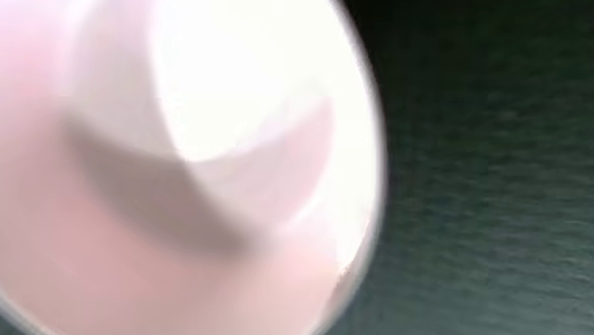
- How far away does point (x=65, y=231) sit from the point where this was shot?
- Somewhere near 6.0 inches.
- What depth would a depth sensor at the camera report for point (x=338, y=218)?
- I'd estimate 5.8 inches.
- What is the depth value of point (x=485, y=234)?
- Close to 5.7 inches.
